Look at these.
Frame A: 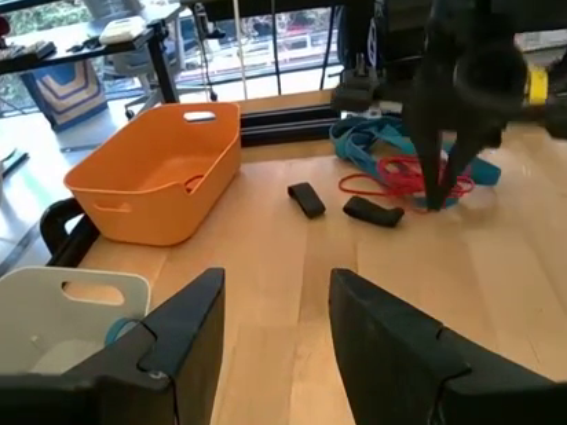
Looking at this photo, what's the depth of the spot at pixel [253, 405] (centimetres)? 29.8
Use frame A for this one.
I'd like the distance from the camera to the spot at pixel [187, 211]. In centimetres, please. 43.8
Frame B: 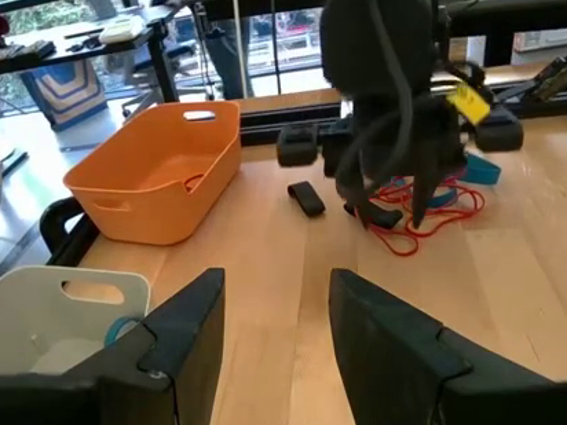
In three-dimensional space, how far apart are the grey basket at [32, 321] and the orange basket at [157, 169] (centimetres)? 28.4
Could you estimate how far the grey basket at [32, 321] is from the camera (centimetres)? 34.0
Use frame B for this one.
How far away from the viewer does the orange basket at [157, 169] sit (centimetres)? 58.2
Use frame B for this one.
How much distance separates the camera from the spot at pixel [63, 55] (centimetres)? 174.9
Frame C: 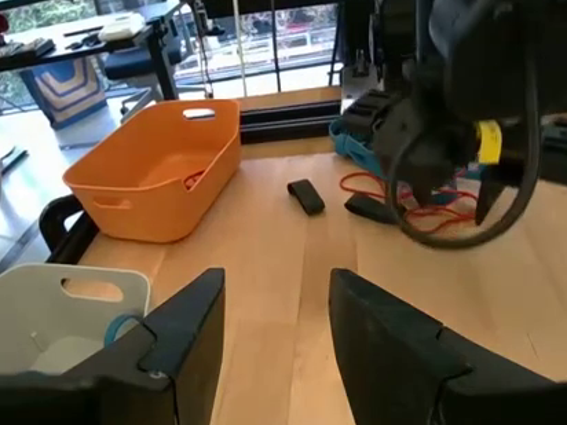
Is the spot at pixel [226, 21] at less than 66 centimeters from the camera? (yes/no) no
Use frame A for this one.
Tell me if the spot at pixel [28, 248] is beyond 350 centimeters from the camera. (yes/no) no
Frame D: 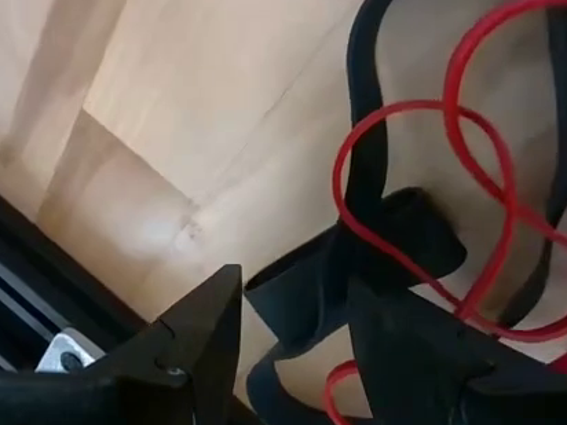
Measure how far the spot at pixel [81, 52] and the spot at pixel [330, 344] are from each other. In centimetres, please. 9.5
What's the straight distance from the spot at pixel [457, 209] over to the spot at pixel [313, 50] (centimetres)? 4.7
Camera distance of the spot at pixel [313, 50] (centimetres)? 9.5
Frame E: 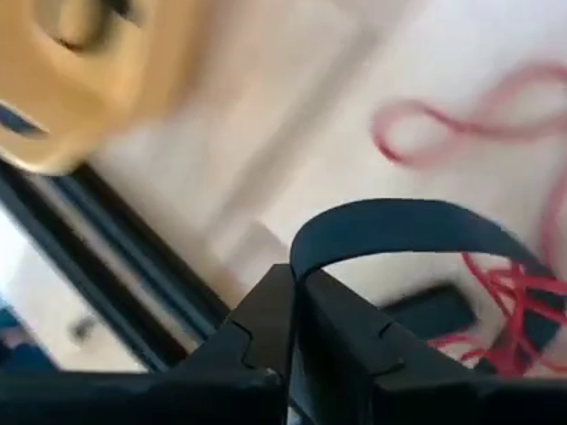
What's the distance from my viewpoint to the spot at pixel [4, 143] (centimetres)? 19.4
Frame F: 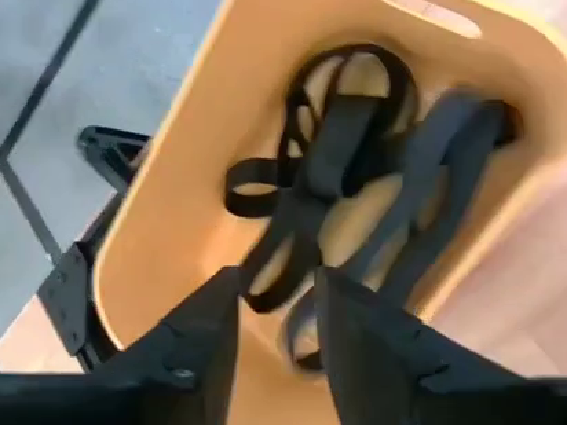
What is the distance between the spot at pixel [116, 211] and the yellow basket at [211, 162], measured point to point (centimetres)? 9.7
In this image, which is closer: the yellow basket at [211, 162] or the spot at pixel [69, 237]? yellow basket at [211, 162]
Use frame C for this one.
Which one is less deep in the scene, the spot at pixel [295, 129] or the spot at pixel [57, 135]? spot at pixel [295, 129]
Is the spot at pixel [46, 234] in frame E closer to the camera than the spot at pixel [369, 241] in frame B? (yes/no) yes
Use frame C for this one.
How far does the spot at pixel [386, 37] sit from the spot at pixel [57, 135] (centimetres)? 319.6
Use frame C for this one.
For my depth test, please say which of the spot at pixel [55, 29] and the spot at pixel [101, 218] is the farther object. spot at pixel [55, 29]
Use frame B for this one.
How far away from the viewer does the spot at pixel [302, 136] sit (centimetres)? 35.5
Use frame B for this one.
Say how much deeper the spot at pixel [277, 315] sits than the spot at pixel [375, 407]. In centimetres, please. 27.6
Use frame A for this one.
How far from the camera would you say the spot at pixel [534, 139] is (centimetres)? 50.7
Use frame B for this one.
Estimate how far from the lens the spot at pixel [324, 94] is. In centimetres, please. 69.2
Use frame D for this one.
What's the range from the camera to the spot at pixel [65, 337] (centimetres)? 14.2
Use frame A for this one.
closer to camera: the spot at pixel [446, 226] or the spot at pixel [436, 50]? spot at pixel [436, 50]
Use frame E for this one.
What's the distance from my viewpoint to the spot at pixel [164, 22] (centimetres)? 18.7
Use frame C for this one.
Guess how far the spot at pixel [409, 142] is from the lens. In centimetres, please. 28.5
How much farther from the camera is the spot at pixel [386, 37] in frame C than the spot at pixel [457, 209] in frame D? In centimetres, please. 41.3
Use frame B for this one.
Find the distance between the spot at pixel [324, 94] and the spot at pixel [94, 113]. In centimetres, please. 312.2
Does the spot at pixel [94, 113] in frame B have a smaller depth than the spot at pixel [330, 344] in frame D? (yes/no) no
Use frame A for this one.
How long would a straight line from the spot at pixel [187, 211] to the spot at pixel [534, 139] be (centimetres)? 38.1
